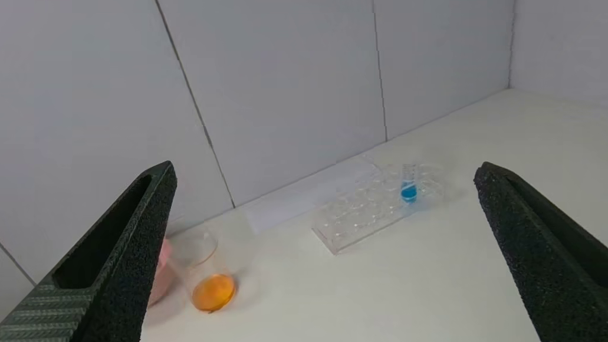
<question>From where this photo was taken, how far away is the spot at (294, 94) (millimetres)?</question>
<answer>I'd say 775 mm.</answer>
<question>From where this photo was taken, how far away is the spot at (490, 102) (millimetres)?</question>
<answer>I'd say 960 mm.</answer>
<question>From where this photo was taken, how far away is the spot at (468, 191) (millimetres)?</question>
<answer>I'd say 698 mm.</answer>
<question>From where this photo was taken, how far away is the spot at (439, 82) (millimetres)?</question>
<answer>I'd say 928 mm.</answer>
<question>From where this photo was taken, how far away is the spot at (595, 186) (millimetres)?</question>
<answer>I'd say 647 mm.</answer>
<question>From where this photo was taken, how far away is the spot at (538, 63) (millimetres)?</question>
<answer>I'd say 923 mm.</answer>
